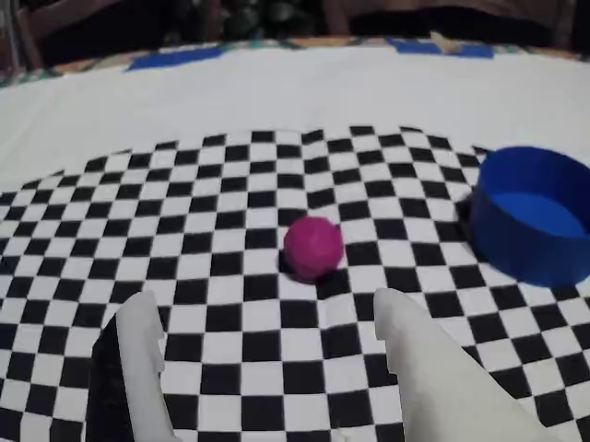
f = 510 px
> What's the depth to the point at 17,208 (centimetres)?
33.1
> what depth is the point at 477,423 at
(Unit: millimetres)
67
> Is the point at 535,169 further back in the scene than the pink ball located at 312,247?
yes
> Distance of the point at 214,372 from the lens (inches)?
9.1
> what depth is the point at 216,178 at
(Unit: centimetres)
36.1
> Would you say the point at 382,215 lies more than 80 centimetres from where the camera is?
no
